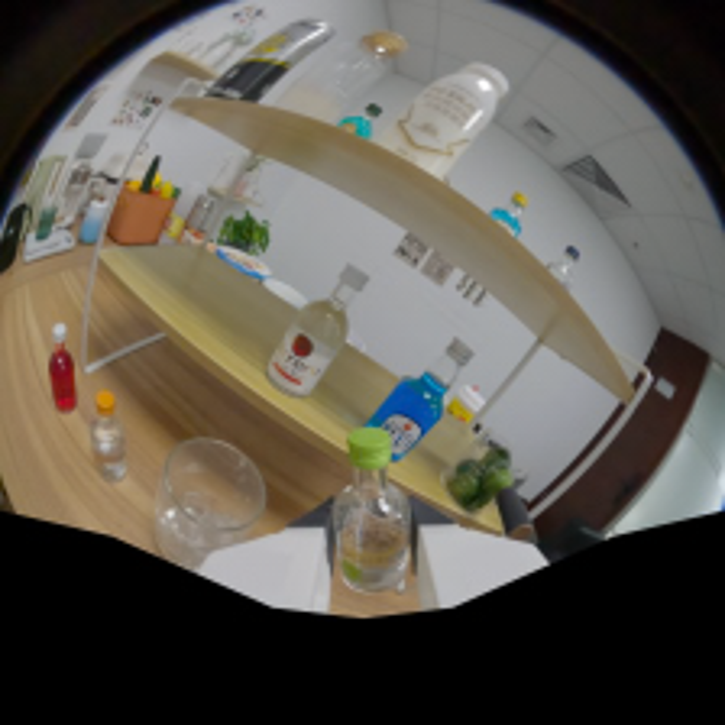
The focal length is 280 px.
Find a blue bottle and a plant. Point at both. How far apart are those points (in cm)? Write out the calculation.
Blue bottle: pixel (412, 406), depth ~ 18.6 cm
Plant: pixel (247, 234), depth ~ 121.4 cm
Difference in the image plane ~ 90.3 cm
Depth difference = 121.4 - 18.6 = 102.8 cm
Straight-line distance = sqrt(difference in the image plane**2 + depth difference**2) = sqrt(90.3**2 + 102.8**2) = 136.8 cm
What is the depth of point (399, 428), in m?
0.189
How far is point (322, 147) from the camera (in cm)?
14.2
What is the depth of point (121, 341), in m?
0.299
